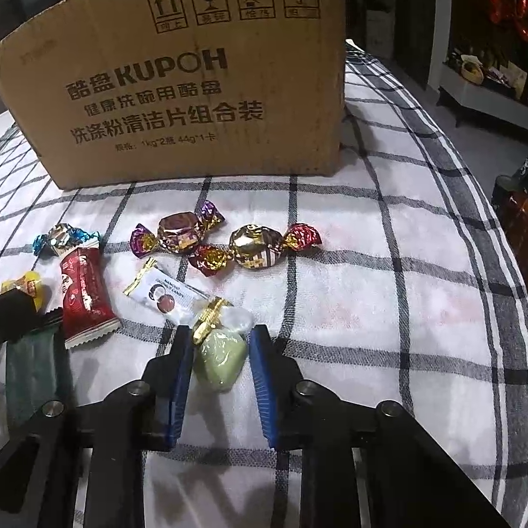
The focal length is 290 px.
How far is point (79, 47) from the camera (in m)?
0.117
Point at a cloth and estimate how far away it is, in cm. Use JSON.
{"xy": [409, 306], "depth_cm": 12.2}
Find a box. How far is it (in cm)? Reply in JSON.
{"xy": [205, 62], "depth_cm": 12.7}
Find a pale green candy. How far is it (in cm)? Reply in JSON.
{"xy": [223, 350], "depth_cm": 12.3}
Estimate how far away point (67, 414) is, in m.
0.063
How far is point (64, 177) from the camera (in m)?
0.217
